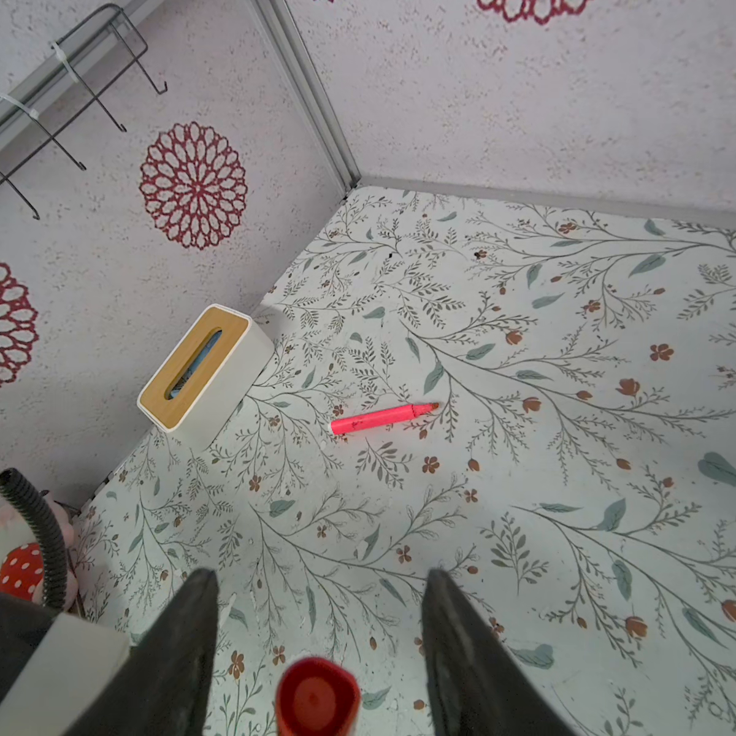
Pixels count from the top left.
- quick check: the red pen cap or the pink plush toy closer to cam?
- The red pen cap.
- I need to know which of the pink pen and the wooden-topped tissue box is farther from the camera.
- The wooden-topped tissue box.
- I need the width of the wooden-topped tissue box. Give it in cm.
- 17.5 centimeters.
- How far is it from the red pen cap at [318, 696] over to the wooden-topped tissue box at [211, 369]? Give it in cm.
- 48.1 centimeters.
